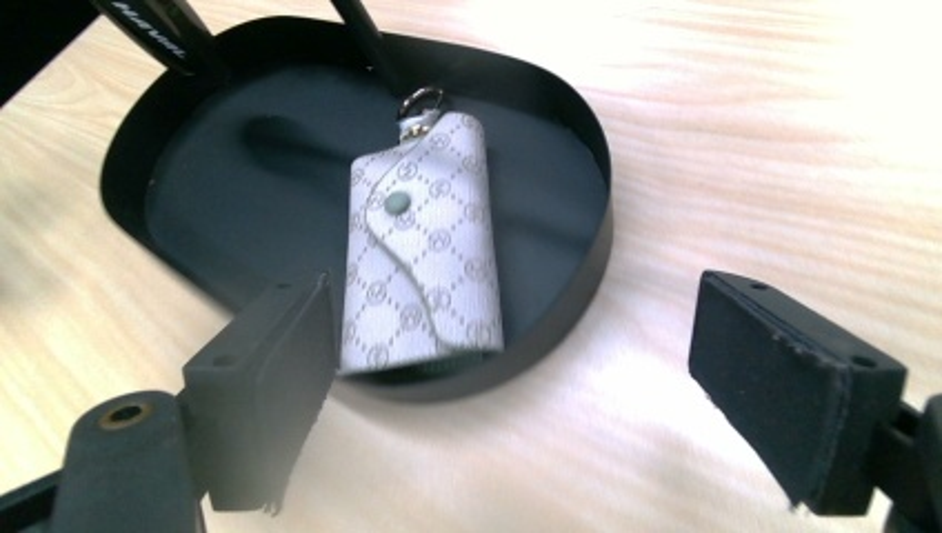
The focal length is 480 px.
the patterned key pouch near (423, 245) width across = 5.9 centimeters
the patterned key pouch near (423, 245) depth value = 18.1 centimeters
